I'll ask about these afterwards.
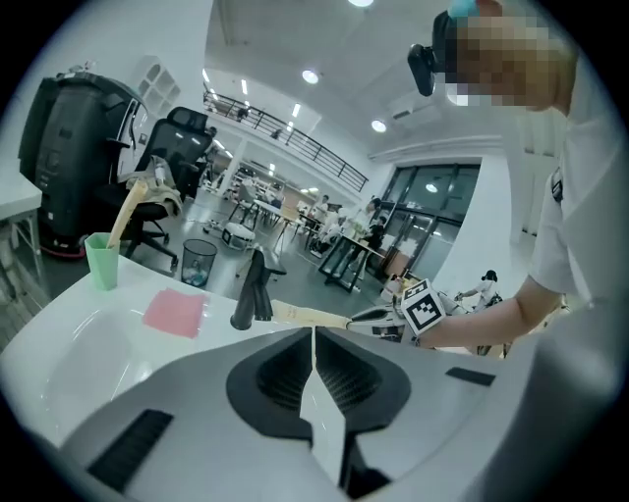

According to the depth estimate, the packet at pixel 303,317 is thirty centimetres from the camera.
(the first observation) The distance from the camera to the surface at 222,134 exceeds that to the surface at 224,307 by three hundred sixty-six centimetres.
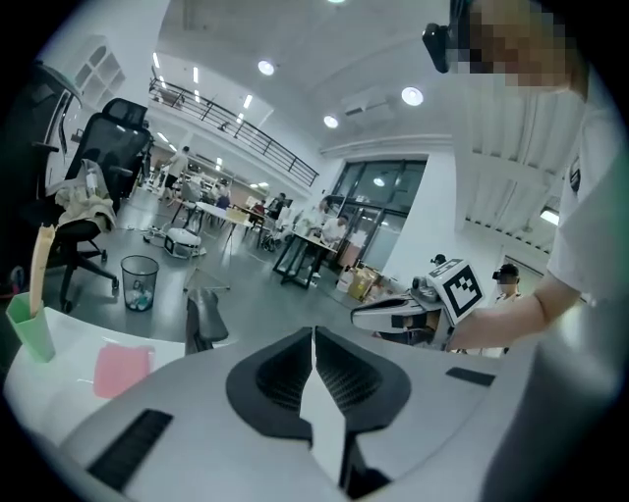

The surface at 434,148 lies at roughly two hundred ninety-two centimetres from the camera.
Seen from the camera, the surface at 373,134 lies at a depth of four hundred thirteen centimetres.
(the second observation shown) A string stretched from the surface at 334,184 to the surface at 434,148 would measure three hundred seventy-five centimetres.
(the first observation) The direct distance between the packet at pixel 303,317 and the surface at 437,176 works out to five hundred seventy-one centimetres.
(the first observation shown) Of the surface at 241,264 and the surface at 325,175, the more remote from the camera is the surface at 325,175.
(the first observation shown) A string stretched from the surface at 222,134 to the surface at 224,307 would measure six hundred forty-three centimetres.
